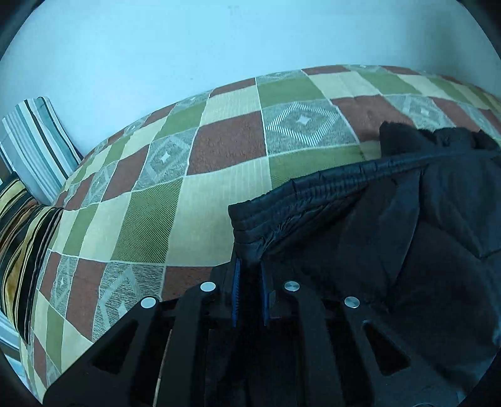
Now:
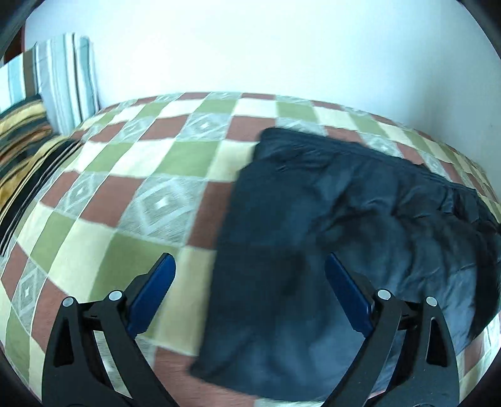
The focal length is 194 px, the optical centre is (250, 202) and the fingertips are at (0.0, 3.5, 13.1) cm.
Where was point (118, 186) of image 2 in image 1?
[86, 279]
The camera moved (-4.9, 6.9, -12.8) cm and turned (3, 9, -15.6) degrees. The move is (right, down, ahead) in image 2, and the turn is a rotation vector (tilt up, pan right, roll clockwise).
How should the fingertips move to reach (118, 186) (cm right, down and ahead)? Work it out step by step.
In image 1: (86, 279)
Lens distortion: too large to triangulate
Depth by eye: about 25.5 cm
Right of the camera: about -21.0 cm
Down from the camera: about -2.6 cm
Offset = (right, down, depth) - fingertips = (-21.0, -2.6, 25.5) - (0.0, 3.5, 13.1) = (-21.0, -6.1, 12.4) cm
Would the fingertips close on that exact spot? no
